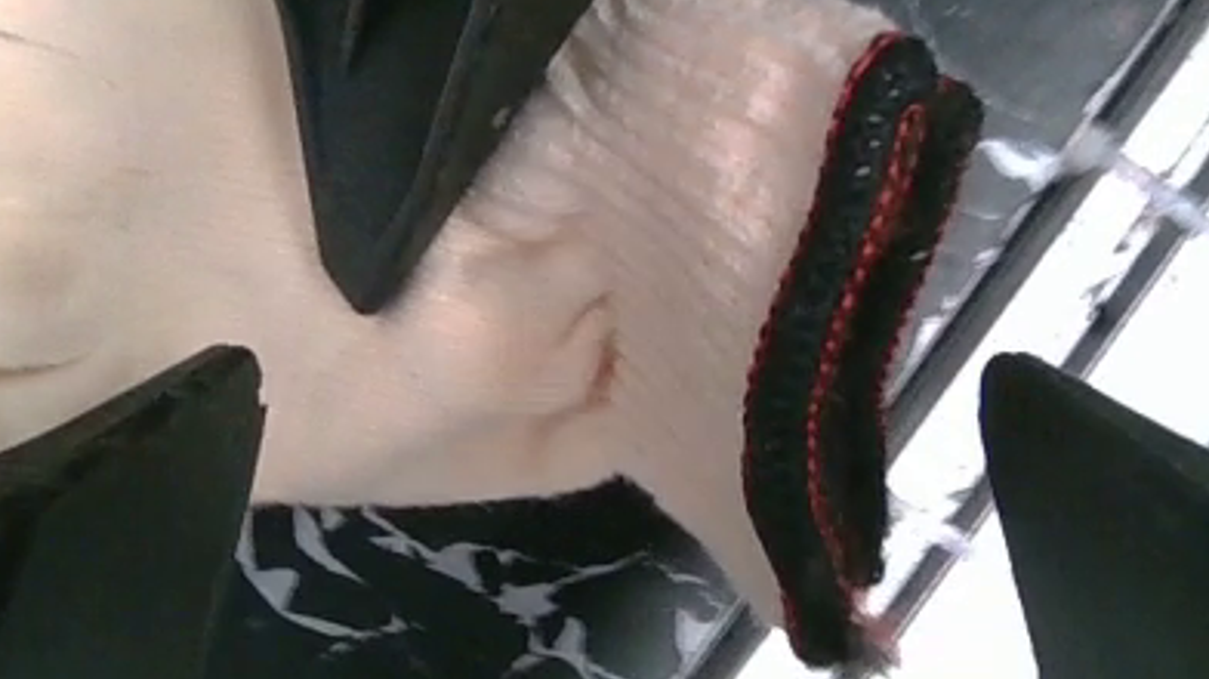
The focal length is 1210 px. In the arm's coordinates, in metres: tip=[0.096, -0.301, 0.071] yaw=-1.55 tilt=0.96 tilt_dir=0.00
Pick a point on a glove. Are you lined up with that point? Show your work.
Glove: at (47, 186)
Spot straight below the gripper: (616, 374)
Error right in the picture: about -0.094 m
Error up in the picture: about 0.030 m
Picture right, in the arm's axes = (cos(yaw), sin(yaw)) = (cos(-1.55), sin(-1.55)) = (0.021, -1.000)
Picture up, in the arm's axes = (-sin(yaw), cos(yaw)) = (1.000, 0.021)
Move = error right * picture right + error up * picture up = -0.094 * (0.021, -1.000) + 0.030 * (1.000, 0.021) = (0.028, 0.095) m
New position = tip + move = (0.096, -0.301) + (0.028, 0.095) = (0.124, -0.206) m
Length of the move = sqrt(0.028^2 + 0.095^2) = 0.099 m
Lined up (within 0.02 m)? 0.099 >= 0.02, so no
